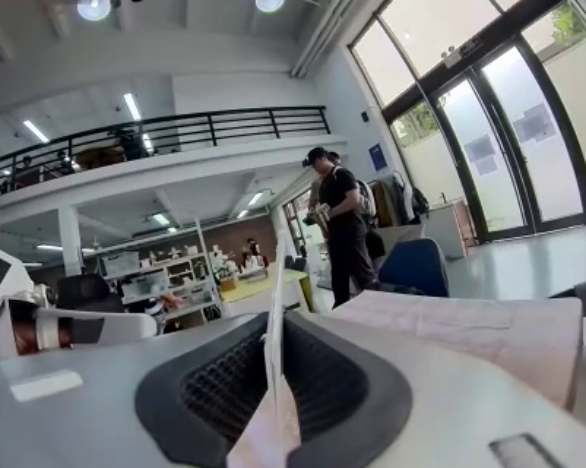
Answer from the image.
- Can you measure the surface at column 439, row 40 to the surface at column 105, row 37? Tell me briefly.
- It comes to 6.47 meters.
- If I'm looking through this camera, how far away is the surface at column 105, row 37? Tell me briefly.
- It's about 2.67 meters away.
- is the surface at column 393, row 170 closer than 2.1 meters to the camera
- no
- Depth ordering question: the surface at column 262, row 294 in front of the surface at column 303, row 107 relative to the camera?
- yes
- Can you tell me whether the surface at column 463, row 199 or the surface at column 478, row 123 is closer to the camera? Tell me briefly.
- The surface at column 478, row 123 is closer.
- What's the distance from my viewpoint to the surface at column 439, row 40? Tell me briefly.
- Roughly 2.27 meters from the viewpoint.
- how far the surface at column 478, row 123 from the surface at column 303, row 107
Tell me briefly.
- Just about 3.44 meters.
